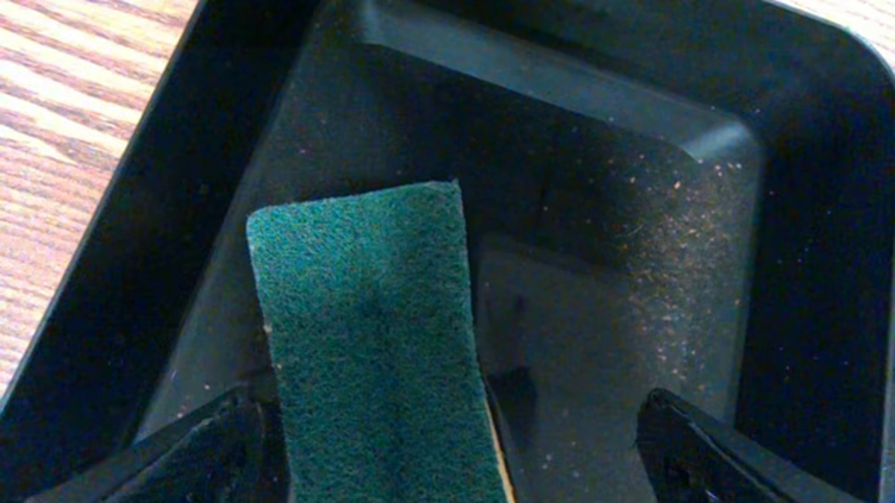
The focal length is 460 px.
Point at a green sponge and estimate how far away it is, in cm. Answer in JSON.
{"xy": [371, 348], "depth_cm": 12.5}
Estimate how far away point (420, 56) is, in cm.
15.7
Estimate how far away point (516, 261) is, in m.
0.15
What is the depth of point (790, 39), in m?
0.14
